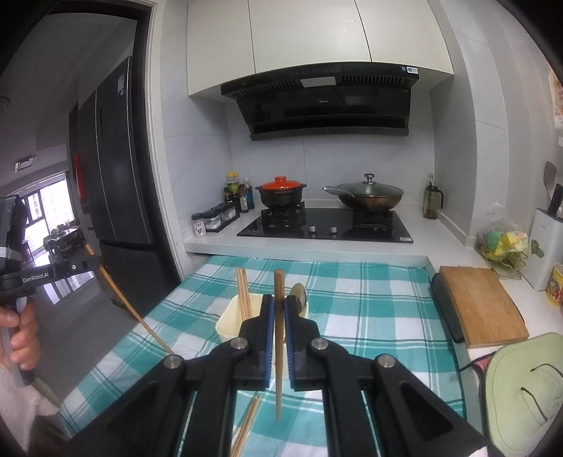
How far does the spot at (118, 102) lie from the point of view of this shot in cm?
69 centimetres

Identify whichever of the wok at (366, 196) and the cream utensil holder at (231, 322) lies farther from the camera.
The wok

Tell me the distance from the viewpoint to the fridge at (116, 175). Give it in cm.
88 centimetres

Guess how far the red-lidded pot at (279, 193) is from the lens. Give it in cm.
97 centimetres

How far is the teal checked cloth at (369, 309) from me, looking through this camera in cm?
53 centimetres

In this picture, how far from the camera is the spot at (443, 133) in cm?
73 centimetres

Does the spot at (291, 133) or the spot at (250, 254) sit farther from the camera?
The spot at (291, 133)

